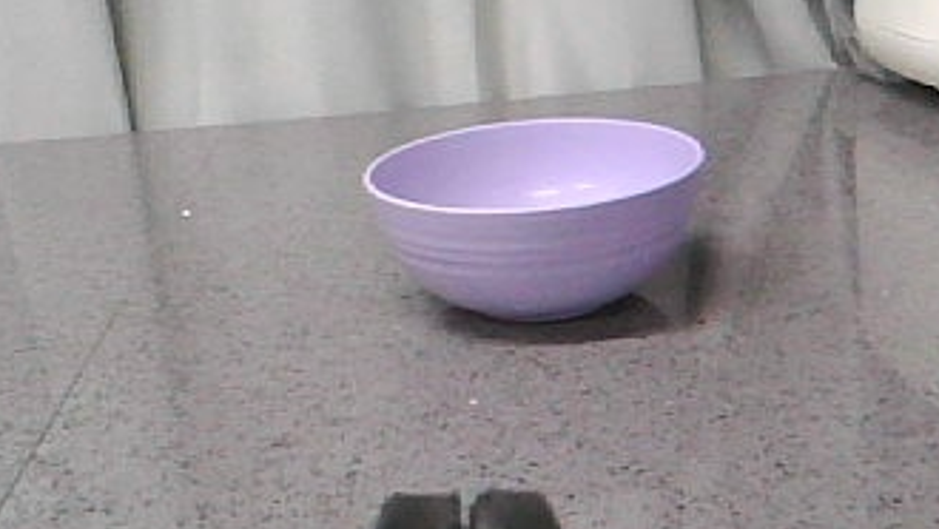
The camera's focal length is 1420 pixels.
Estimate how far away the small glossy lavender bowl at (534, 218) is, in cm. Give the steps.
True size ~ 11.5 cm
Opposite edges: (379, 218), (687, 218)
Apparent size = 687 - 379 = 308 px
Distance from the camera = focal length * true size / apparent size = 1420 * 11.5 / 308 = 53.0 cm
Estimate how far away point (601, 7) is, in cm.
94.3
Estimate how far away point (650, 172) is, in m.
0.592
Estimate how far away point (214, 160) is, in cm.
85.7
